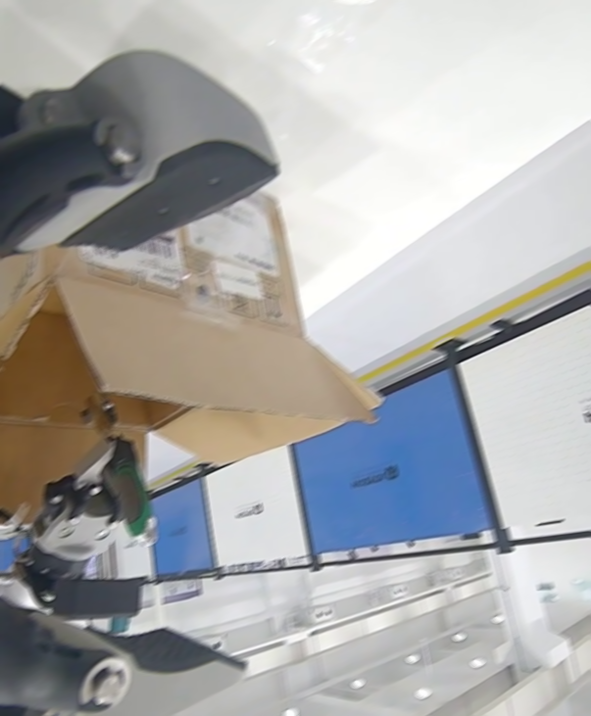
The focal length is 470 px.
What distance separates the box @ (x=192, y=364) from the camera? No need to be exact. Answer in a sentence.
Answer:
Seen from the camera, the box @ (x=192, y=364) lies at a depth of 298 mm.
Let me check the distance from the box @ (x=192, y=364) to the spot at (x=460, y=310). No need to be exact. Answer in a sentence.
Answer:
A string stretched from the box @ (x=192, y=364) to the spot at (x=460, y=310) would measure 2275 mm.
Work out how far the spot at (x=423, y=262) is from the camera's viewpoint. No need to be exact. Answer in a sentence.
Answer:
The camera sees the spot at (x=423, y=262) at a depth of 1921 mm.
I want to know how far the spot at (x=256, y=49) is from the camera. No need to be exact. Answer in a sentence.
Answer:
Measured from the camera, the spot at (x=256, y=49) is 369 mm away.
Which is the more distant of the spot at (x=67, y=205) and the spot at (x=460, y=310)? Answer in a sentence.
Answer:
Out of the spot at (x=67, y=205) and the spot at (x=460, y=310), the one further from the camera is the spot at (x=460, y=310).
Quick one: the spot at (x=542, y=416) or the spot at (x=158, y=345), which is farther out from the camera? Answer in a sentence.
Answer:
Of the spot at (x=158, y=345) and the spot at (x=542, y=416), the one with the larger depth is the spot at (x=542, y=416).
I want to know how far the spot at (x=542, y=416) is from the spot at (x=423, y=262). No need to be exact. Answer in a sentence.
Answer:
A string stretched from the spot at (x=542, y=416) to the spot at (x=423, y=262) would measure 1051 mm.
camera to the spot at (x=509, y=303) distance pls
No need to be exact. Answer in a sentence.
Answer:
The distance between the lens and the spot at (x=509, y=303) is 2396 mm.
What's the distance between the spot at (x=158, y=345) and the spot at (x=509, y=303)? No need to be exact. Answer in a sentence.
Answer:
Taking depth into account, the spot at (x=158, y=345) and the spot at (x=509, y=303) are 2401 mm apart.
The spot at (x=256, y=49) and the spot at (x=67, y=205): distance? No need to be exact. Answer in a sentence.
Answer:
distance from the spot at (x=256, y=49) to the spot at (x=67, y=205) is roughly 353 mm
